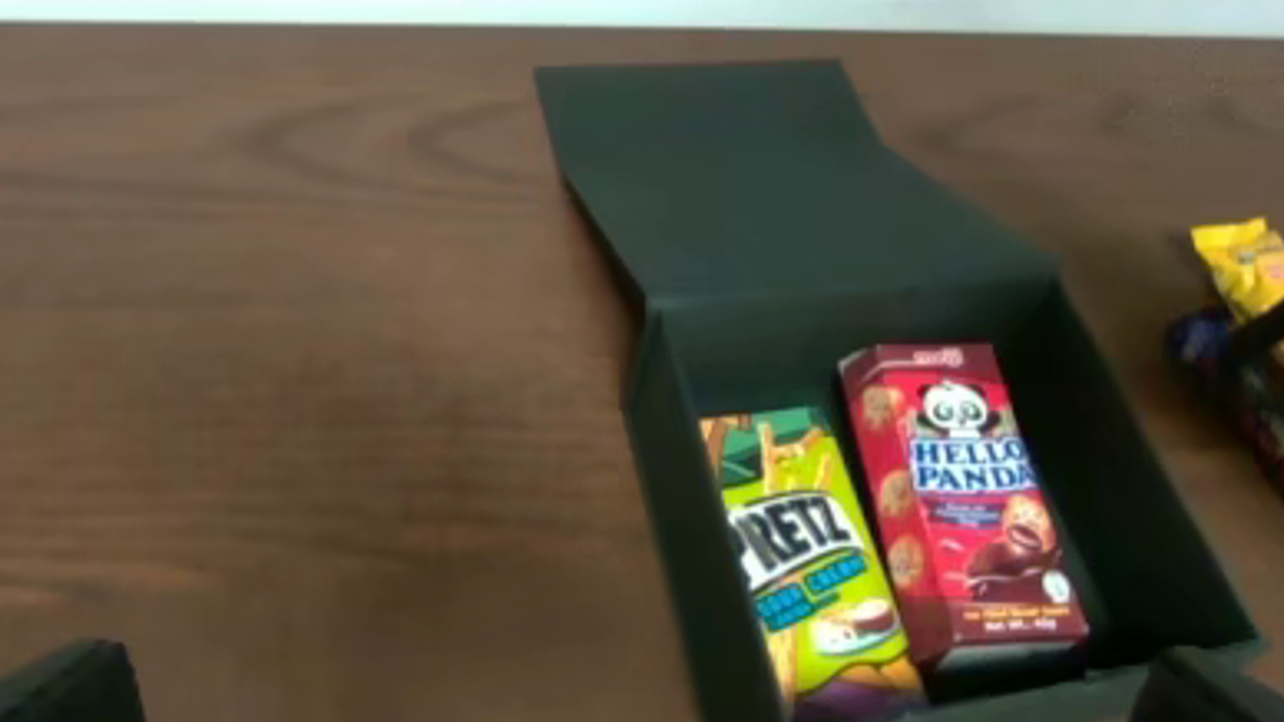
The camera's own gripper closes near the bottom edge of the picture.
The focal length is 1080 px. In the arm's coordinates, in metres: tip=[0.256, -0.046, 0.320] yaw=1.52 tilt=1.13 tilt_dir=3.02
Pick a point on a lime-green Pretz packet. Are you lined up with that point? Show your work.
Lime-green Pretz packet: at (799, 531)
Where the gripper would land if it went straight down: below the picture
Error right in the picture ~ 0.122 m
Error up in the picture ~ 0.177 m
Picture right, in the arm's axes = (cos(yaw), sin(yaw)) = (cos(1.52), sin(1.52)) = (0.051, 0.999)
Picture up, in the arm's axes = (-sin(yaw), cos(yaw)) = (-0.999, 0.051)
Move = error right * picture right + error up * picture up = 0.122 * (0.051, 0.999) + 0.177 * (-0.999, 0.051) = (-0.171, 0.131) m
Goal = tip + move = (0.256, -0.046) + (-0.171, 0.131) = (0.085, 0.085) m
Length of the move = sqrt((-0.171)**2 + 0.131**2) = 0.215 m
Lined up (within 0.02 m)? 0.215 >= 0.02, so no
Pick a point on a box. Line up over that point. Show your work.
Box: at (799, 253)
Where the gripper would land if it went straight down: below the picture
Error right in the picture ~ 0.123 m
Error up in the picture ~ 0.301 m
Picture right, in the arm's axes = (cos(yaw), sin(yaw)) = (cos(1.52), sin(1.52)) = (0.051, 0.999)
Picture up, in the arm's axes = (-sin(yaw), cos(yaw)) = (-0.999, 0.051)
Move = error right * picture right + error up * picture up = 0.123 * (0.051, 0.999) + 0.301 * (-0.999, 0.051) = (-0.294, 0.138) m
Goal = tip + move = (0.256, -0.046) + (-0.294, 0.138) = (-0.038, 0.092) m
Length of the move = sqrt((-0.294)**2 + 0.138**2) = 0.325 m
Lined up before the move (within 0.02 m)? 0.325 >= 0.02, so no
